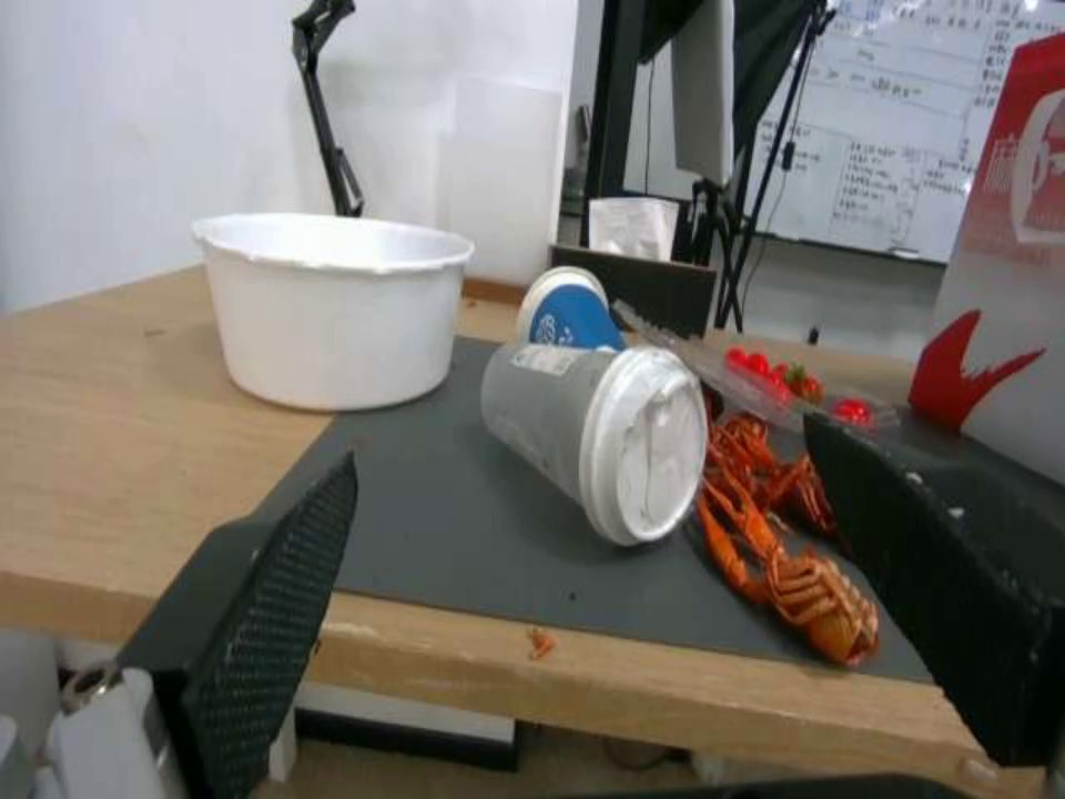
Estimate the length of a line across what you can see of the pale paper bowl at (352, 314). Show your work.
Real size ≈ 18.7 cm
Edges: (213, 306), (455, 320)
Apparent size = √((455 - 213)² + (320 - 306)²) = 242 px
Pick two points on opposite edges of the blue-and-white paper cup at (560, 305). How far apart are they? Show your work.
Real size ≈ 8.0 cm
Edges: (521, 302), (611, 310)
Apparent size = √((611 - 521)² + (310 - 302)²) = 90 px
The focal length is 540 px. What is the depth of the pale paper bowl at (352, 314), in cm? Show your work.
Depth = focal length · real size / apparent size = 540 · 18.7 / 242 = 41.7 cm
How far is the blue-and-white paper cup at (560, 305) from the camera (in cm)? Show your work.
Depth = focal length · real size / apparent size = 540 · 8.0 / 90 = 48.0 cm
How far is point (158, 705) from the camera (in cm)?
6.4
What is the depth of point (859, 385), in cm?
68.0
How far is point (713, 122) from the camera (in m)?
1.30
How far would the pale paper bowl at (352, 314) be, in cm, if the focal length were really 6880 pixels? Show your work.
Depth = focal length · real size / apparent size = 6880 · 18.7 / 242 = 531.6 cm
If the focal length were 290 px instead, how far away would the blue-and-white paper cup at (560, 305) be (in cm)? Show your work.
Depth = focal length · real size / apparent size = 290 · 8.0 / 90 = 25.8 cm
